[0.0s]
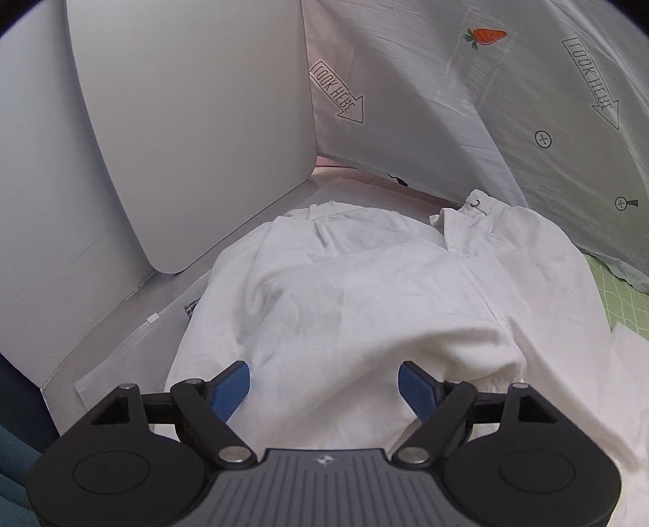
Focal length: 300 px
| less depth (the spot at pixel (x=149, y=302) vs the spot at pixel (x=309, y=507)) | The spot at pixel (x=309, y=507). |
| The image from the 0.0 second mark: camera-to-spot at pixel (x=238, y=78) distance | 32.1 centimeters. |
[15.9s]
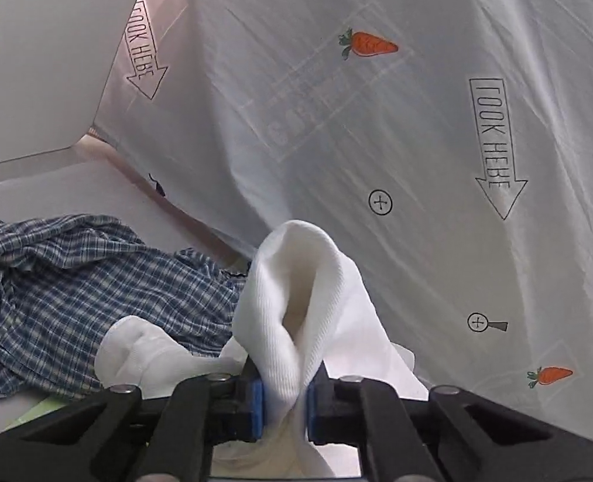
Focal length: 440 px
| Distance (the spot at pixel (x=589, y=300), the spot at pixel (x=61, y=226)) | 55.8 centimeters. |
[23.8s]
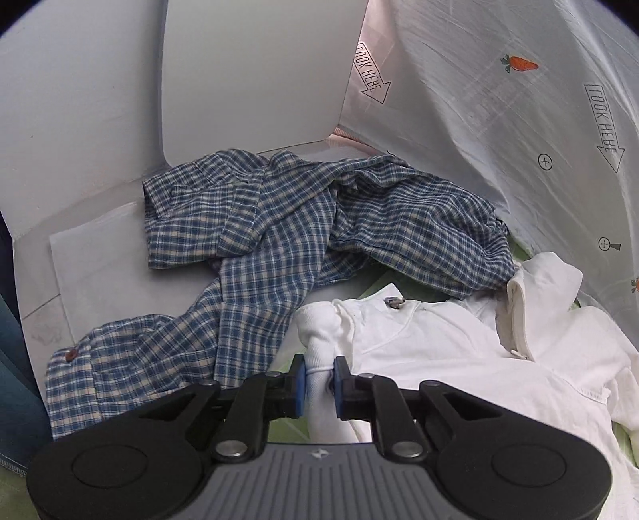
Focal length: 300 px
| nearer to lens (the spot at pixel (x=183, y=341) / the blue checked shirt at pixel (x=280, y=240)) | The spot at pixel (x=183, y=341). |
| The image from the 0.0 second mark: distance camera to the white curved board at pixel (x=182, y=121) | 28.8 centimeters. |
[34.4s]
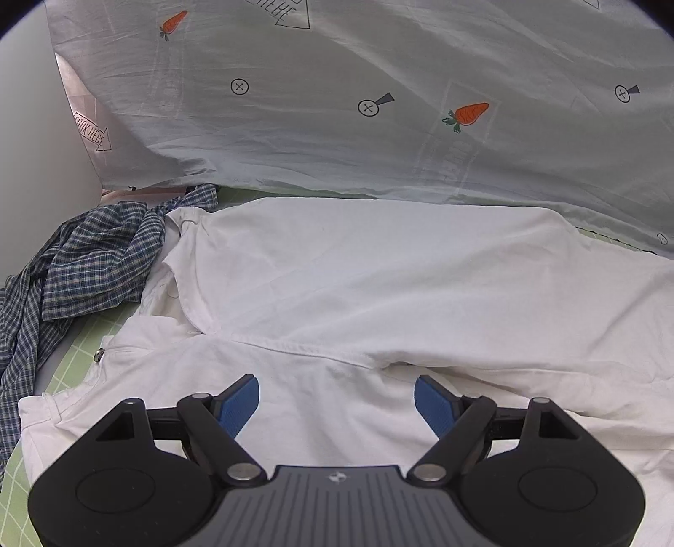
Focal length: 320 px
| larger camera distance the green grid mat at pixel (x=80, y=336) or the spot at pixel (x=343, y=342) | The green grid mat at pixel (x=80, y=336). |
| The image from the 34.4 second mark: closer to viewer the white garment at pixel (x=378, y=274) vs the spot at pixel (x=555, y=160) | The white garment at pixel (x=378, y=274). |
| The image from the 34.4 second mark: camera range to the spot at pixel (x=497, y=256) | 28.6 centimeters. |
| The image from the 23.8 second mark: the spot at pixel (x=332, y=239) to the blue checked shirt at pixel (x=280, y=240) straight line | 5.8 centimeters. |
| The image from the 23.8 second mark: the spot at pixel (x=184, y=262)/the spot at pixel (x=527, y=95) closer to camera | The spot at pixel (x=184, y=262). |
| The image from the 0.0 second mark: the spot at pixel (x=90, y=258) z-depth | 28.0 centimeters. |
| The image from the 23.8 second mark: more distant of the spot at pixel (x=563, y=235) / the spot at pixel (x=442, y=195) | The spot at pixel (x=563, y=235). |
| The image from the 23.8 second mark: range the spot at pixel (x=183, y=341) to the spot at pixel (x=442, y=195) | 29.5 centimeters. |
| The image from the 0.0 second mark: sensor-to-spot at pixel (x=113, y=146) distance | 23.1 centimeters. |
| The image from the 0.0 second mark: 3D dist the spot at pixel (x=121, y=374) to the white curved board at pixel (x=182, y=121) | 29.0 centimeters. |
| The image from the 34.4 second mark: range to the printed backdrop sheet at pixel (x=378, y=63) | 30.5 centimeters. |
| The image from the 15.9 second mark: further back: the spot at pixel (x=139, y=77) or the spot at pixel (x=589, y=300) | The spot at pixel (x=139, y=77). |
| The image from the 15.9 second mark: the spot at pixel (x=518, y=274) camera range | 45.5 centimeters. |
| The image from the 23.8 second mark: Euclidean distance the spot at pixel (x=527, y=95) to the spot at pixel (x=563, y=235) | 25.8 centimeters. |
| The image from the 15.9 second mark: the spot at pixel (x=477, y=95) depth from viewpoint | 41.0 centimeters. |
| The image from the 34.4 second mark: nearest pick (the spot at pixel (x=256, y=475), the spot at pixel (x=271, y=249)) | The spot at pixel (x=256, y=475). |
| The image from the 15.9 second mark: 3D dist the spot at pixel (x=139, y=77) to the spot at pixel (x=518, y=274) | 54.5 centimeters. |
